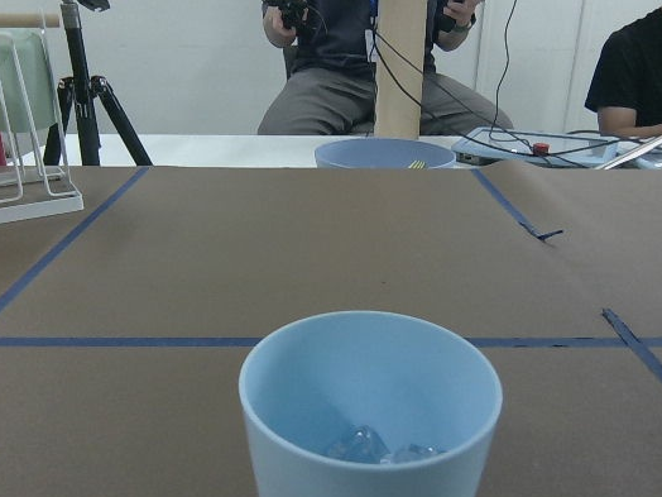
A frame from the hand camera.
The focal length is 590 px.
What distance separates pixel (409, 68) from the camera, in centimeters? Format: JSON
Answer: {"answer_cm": 124.3}
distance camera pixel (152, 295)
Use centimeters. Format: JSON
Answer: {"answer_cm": 40.6}
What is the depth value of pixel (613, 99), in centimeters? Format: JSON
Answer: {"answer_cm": 161.6}
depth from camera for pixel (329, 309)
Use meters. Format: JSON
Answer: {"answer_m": 0.390}
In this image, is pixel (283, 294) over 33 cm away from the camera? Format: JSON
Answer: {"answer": true}
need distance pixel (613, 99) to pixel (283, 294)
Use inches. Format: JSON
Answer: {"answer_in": 59.8}
